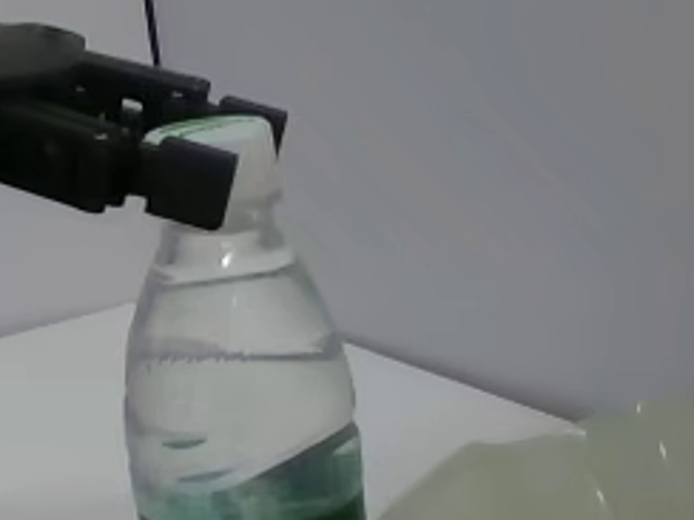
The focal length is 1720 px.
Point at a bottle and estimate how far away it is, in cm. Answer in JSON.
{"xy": [246, 450], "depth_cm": 42.2}
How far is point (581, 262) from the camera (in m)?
0.676
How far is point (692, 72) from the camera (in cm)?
59.8
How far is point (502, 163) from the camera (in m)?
0.702
